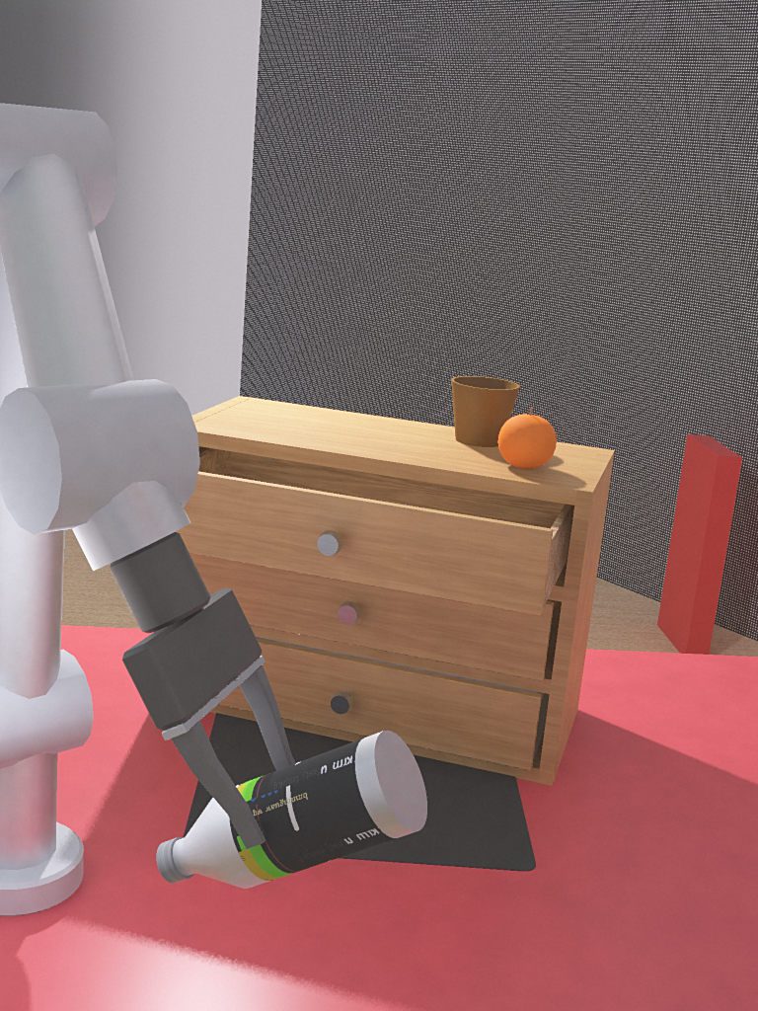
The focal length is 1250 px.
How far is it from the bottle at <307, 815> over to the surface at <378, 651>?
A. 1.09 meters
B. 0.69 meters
B
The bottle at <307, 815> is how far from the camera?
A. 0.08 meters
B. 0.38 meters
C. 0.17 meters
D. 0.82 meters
D
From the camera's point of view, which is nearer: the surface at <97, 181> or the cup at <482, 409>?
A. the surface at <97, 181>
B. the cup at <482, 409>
A
